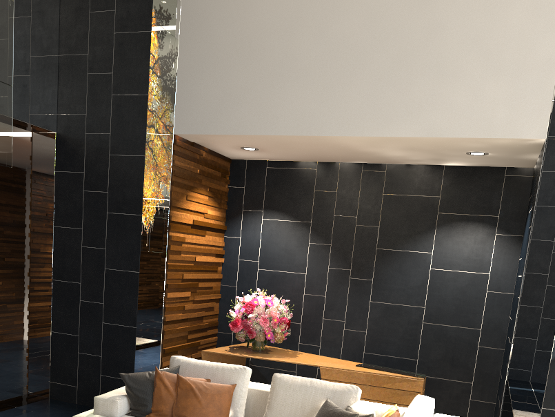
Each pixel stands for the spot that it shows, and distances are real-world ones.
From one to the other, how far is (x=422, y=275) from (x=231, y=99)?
8.47 feet

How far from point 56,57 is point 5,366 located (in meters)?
3.93

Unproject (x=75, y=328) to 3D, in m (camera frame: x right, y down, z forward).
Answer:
(-2.15, 1.24, 6.15)

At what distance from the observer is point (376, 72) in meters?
5.37

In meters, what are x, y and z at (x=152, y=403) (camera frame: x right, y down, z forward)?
(-0.97, 1.47, 4.37)

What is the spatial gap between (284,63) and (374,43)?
774mm

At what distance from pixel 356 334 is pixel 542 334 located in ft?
7.16

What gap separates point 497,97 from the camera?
5025mm

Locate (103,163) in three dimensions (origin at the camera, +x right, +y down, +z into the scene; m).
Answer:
(-1.73, -0.43, 6.19)

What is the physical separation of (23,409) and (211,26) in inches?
161

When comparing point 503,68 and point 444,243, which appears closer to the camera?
point 503,68

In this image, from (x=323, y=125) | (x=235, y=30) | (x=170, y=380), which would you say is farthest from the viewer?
(x=235, y=30)

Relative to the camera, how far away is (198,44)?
5.95 m

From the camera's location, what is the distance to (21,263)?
9.85m

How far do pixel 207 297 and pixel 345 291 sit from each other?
154 cm

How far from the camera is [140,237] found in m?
5.98

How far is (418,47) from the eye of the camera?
208 inches

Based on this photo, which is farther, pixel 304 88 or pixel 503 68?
pixel 304 88

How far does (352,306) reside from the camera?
6.50 metres

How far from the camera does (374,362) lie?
250 inches

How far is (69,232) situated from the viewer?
6.27 m

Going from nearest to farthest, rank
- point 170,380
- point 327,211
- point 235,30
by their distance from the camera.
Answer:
point 170,380 < point 235,30 < point 327,211

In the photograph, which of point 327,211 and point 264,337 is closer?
point 264,337
